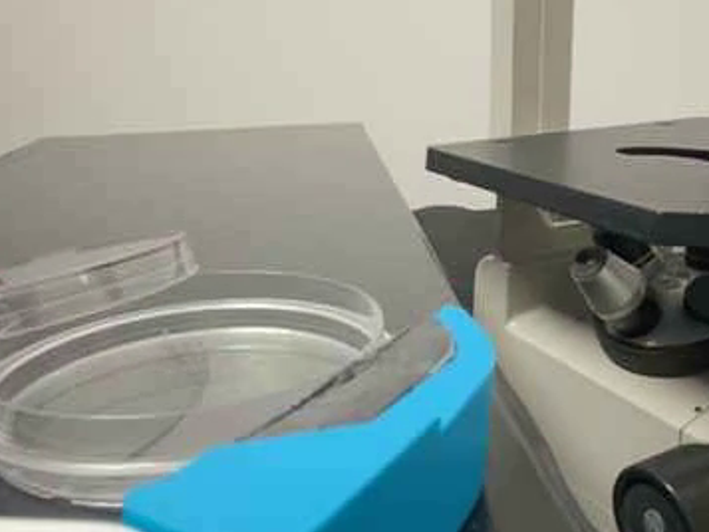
<question>what is distance of pixel [314, 36] to the camera
Give it in centimetres. Number only.</question>
<answer>85.7</answer>
<question>In terms of depth, which comes first from the camera: pixel [592, 26] or pixel [457, 94]?</question>
<answer>pixel [592, 26]</answer>
<question>What's the depth to pixel [62, 76] in centimetres? Number only.</question>
<answer>90.6</answer>
